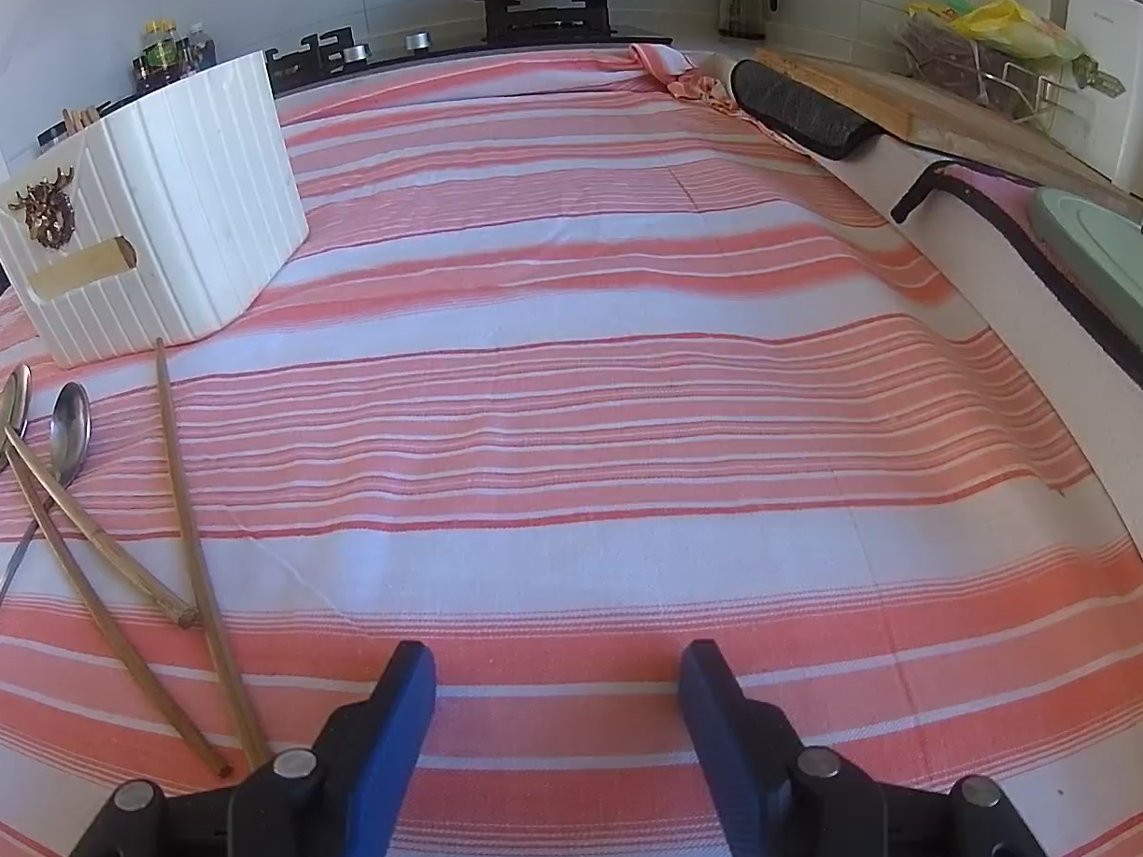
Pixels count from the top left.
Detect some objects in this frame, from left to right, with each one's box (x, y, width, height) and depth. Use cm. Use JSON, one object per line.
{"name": "wooden chopstick", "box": [4, 425, 195, 203], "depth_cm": 13.7}
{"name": "wooden chopstick", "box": [10, 451, 222, 327], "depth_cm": 12.4}
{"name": "wooden chopstick", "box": [155, 339, 116, 430], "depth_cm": 11.5}

